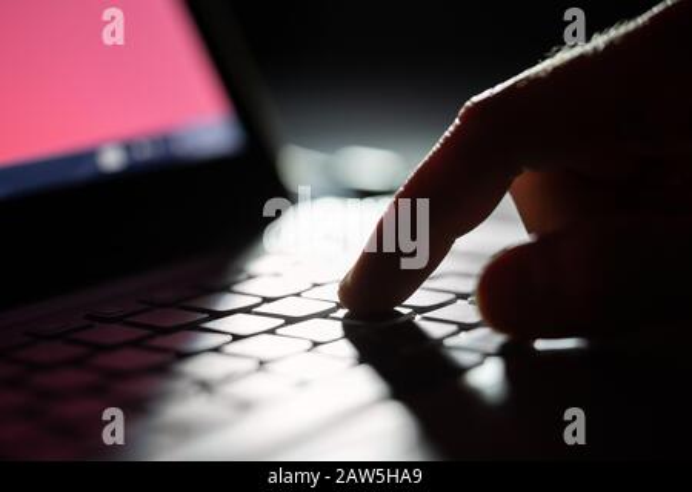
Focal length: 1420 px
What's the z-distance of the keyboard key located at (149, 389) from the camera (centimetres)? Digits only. 31.1
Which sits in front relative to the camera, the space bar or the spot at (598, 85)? space bar
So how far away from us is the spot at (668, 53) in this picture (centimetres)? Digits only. 35.6
